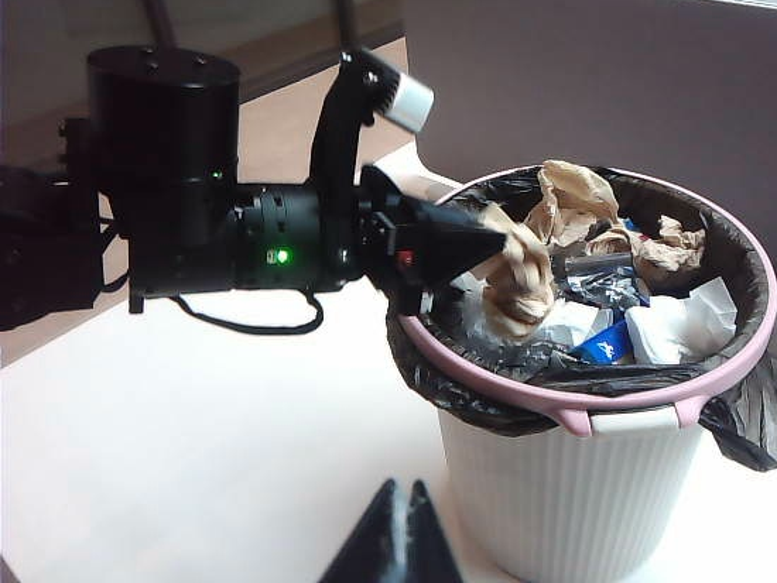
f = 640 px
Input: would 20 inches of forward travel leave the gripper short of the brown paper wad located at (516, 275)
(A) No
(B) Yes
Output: (A)
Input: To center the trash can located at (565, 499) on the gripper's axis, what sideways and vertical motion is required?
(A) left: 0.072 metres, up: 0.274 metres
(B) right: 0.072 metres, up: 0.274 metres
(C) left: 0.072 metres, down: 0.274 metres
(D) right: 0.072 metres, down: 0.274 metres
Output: (D)
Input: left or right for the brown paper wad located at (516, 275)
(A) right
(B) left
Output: (A)
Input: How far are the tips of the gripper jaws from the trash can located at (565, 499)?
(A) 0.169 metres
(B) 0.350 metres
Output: (B)
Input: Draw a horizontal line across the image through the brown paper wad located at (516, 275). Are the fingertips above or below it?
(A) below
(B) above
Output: (A)
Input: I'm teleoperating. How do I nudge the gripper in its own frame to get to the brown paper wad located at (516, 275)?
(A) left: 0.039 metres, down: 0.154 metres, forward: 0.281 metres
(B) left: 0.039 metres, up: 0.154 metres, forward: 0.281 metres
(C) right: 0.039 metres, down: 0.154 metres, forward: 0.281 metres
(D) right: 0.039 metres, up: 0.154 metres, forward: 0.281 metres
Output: (C)
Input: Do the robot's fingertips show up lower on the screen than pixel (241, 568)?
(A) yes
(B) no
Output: (B)
